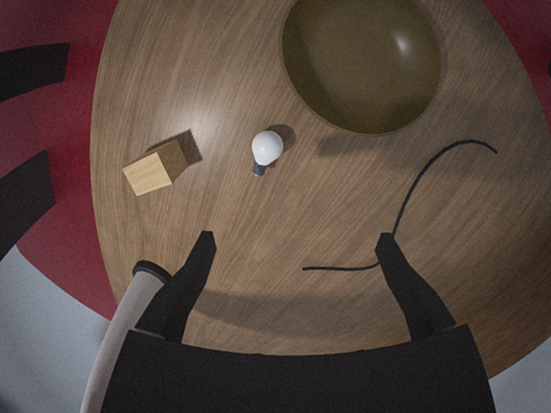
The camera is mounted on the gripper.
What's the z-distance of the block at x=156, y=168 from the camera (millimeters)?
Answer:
194 mm
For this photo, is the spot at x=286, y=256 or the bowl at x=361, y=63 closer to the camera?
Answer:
the bowl at x=361, y=63
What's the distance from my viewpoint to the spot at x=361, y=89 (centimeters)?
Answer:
17.9 cm
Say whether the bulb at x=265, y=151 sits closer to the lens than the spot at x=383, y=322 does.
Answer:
yes
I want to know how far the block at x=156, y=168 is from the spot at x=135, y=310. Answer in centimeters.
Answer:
24.6 cm
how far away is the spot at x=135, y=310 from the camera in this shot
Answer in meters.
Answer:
0.270 m
